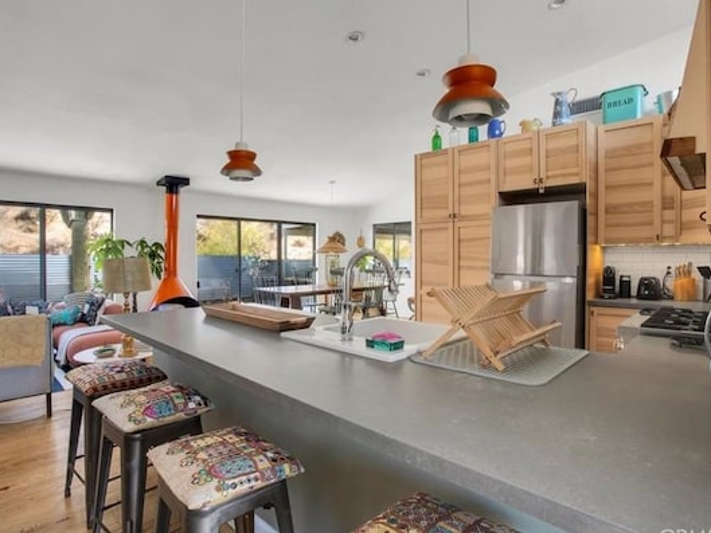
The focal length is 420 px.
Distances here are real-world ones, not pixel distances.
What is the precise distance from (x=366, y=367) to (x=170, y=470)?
1.82 feet

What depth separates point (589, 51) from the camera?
10.9 feet

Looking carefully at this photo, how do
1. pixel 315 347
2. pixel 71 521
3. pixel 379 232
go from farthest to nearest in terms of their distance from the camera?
pixel 379 232 → pixel 71 521 → pixel 315 347

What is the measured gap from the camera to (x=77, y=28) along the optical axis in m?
2.55

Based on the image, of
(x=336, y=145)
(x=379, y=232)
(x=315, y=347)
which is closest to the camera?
(x=315, y=347)

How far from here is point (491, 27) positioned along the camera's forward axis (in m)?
2.88

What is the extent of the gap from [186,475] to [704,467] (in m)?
1.00

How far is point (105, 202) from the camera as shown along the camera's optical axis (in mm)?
5992

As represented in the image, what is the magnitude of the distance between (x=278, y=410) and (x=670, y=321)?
5.68 ft

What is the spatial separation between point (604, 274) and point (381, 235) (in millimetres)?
5687

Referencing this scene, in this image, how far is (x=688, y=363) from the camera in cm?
122

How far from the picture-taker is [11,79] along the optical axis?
3.09 meters

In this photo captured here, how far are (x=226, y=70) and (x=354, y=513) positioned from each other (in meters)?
3.14

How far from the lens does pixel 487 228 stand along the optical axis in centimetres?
357

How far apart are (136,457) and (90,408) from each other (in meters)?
0.60

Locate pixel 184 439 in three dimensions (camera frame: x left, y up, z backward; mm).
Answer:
(471, -478, -1149)

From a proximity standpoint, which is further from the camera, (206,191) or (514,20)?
(206,191)

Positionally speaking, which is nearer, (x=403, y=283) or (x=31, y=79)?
(x=31, y=79)

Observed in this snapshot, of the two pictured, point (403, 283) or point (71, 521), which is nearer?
point (71, 521)

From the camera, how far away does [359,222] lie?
362 inches

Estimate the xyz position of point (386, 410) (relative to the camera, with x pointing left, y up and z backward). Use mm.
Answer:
(-62, -291, -848)

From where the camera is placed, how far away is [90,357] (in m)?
3.43

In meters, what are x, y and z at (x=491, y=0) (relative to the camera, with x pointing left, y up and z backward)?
(-0.84, 1.65, -2.57)
